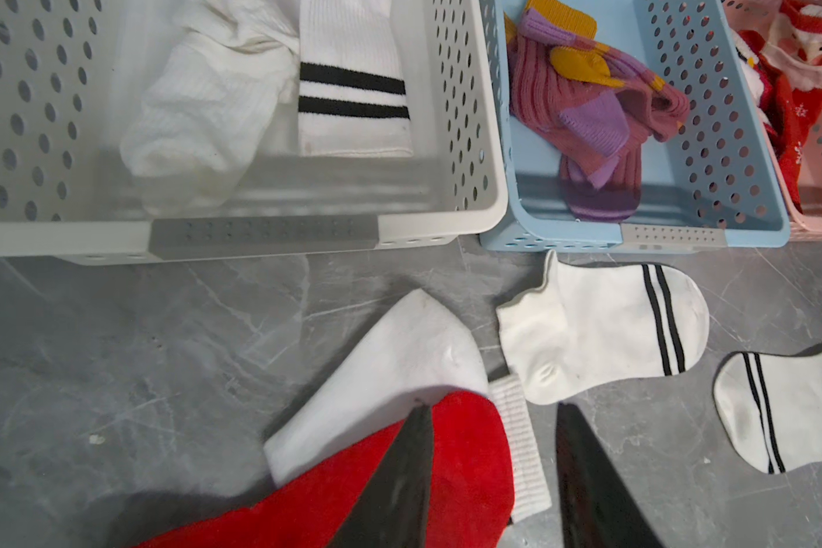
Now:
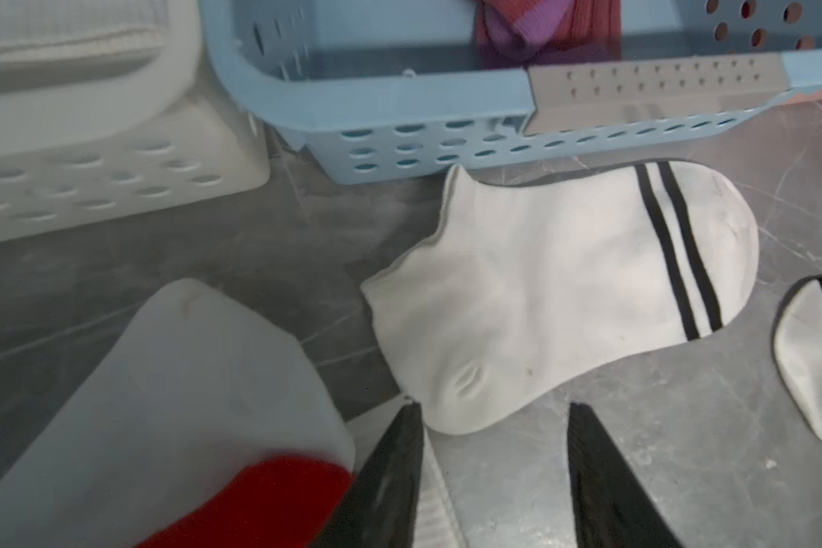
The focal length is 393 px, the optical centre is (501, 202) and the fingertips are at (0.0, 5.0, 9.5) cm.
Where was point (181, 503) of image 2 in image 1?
[412, 410]
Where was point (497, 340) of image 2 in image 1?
[562, 354]
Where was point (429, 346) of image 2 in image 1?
[527, 350]
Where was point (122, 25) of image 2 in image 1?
[394, 147]
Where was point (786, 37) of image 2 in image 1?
[730, 209]
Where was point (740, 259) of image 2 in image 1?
[697, 332]
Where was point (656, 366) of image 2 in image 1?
[645, 388]
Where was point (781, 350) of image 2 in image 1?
[717, 392]
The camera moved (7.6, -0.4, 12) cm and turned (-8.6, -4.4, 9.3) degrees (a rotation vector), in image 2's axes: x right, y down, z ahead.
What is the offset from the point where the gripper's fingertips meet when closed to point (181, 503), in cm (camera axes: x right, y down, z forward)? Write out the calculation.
Same point in image 1: (412, 410)
Lens distortion: small
With the camera's turn undone = (412, 410) rotated by (8.6, 4.4, -9.3) degrees = (475, 346)
Disparity in x = 475 - 181 = 294 px
Pixels from centre = 475 - 501 = -26 px
Depth = (focal length × move right - pixels from centre × move ahead) / disparity = (393 × 7.6 - (-26) × 12) / 294 = (2986.8 - (-312)) / 294 = 3298.8 / 294 = 11.2 cm
Right of the camera ≈ -9.2 cm
Down from the camera ≈ 8.1 cm
Offset = (right, down, depth) - fingertips = (-9.2, 8.1, 11.2) - (0.0, 5.0, 9.5) = (-9.2, 3.1, 1.7) cm
If I closed now, would that point be between the fingertips? no
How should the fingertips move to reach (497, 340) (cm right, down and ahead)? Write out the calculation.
Same point in image 1: (562, 354)
Lens distortion: small
With the camera's turn undone = (562, 354) rotated by (8.6, 4.4, -9.3) degrees = (609, 278)
Disparity in x = 609 - 497 = 112 px
Pixels from centre = 609 - 501 = 108 px
Depth = (focal length × move right - pixels from centre × move ahead) / disparity = (393 × 7.6 - 108 × 12) / 112 = (2986.8 - 1296) / 112 = 1690.8 / 112 = 15.1 cm
Right of the camera ≈ -0.2 cm
Down from the camera ≈ 5.0 cm
Offset = (right, down, depth) - fingertips = (-0.2, 5.0, 15.1) - (0.0, 5.0, 9.5) = (-0.2, 0.0, 5.6) cm
If I closed now, would that point be between the fingertips? no
